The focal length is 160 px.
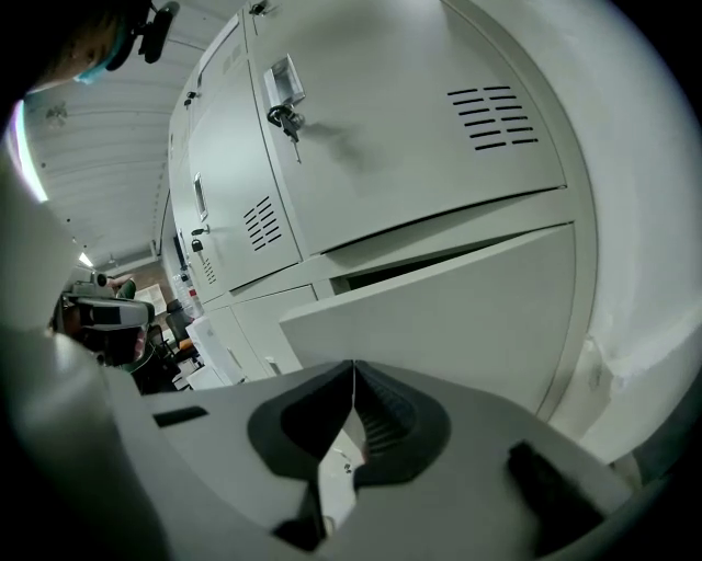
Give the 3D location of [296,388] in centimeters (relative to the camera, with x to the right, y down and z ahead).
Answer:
(-2.6, 5.0, 6.5)

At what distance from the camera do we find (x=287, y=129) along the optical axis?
10.0 centimetres

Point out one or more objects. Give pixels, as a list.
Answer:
- door (461,318)

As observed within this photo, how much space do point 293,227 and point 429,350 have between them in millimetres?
194

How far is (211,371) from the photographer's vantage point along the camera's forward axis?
128.6 cm

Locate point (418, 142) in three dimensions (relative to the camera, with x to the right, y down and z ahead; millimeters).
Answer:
(52, -110, 106)

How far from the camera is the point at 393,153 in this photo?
0.115 metres

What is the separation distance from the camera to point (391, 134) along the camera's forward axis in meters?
0.110

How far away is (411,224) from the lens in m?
0.139

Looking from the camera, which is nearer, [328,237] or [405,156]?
[405,156]

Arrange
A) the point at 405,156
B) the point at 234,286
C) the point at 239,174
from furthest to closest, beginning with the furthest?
the point at 234,286
the point at 239,174
the point at 405,156

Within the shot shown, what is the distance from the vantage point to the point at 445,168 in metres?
0.106

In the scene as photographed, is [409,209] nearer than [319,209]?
Yes

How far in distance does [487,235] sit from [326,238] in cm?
14.6

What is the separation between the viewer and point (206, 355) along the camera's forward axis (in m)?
1.099

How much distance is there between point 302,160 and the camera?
0.461ft

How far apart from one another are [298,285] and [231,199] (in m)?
0.190

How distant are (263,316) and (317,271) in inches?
6.88
